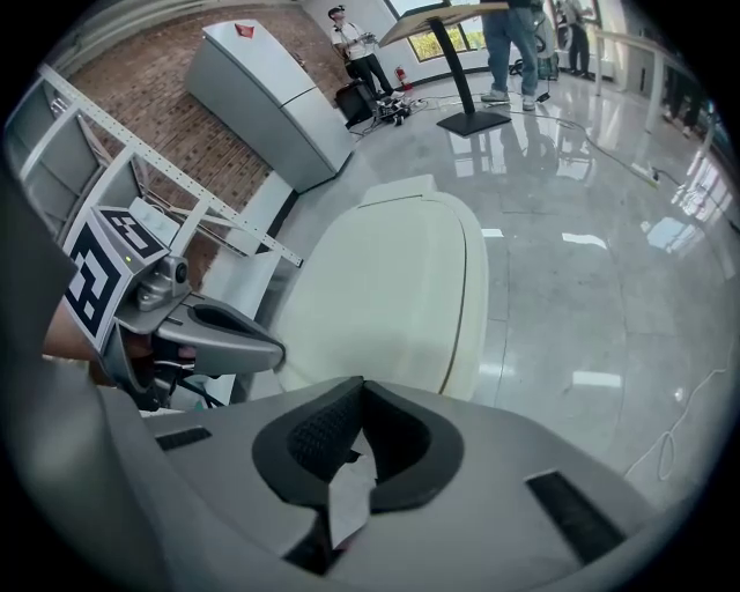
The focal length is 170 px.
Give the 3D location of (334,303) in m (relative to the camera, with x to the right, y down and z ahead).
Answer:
(-0.028, 0.007, 0.160)

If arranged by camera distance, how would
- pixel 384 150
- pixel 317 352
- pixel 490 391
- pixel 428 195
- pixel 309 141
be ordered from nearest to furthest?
pixel 317 352 < pixel 428 195 < pixel 490 391 < pixel 309 141 < pixel 384 150

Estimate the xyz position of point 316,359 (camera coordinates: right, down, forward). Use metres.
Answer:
(-0.041, 0.054, 0.142)

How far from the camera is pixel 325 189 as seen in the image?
129.2 centimetres

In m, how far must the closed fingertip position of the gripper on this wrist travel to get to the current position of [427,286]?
0.082

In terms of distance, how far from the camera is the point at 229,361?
0.356ft

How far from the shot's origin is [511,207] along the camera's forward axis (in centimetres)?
48.3

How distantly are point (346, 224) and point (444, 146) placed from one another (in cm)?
110.9

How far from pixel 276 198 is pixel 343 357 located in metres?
1.762

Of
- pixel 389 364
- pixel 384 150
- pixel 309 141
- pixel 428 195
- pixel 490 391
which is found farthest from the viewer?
pixel 384 150

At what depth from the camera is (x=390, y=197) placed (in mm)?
198

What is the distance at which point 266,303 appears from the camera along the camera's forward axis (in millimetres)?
1048

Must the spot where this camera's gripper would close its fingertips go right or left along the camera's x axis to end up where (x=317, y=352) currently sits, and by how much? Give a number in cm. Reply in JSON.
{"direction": "left", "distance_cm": 3.4}

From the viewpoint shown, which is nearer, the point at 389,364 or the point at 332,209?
the point at 389,364

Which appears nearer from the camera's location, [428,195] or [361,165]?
[428,195]

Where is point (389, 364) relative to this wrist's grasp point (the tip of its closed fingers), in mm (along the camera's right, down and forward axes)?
(23, -7, 5)

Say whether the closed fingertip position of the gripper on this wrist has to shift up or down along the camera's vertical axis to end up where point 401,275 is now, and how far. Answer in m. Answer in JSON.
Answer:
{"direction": "up", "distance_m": 0.069}

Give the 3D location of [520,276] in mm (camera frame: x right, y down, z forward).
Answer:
(457, -55, 407)

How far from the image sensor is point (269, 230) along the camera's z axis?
4.484ft

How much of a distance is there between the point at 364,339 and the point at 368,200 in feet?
0.605

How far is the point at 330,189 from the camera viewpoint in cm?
124.8

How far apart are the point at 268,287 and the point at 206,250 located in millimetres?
592

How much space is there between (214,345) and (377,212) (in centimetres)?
20.5

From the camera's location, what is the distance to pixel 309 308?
17.3 centimetres

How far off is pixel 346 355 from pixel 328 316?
0.137 feet

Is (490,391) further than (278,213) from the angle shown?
No

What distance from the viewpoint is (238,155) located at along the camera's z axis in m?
1.034
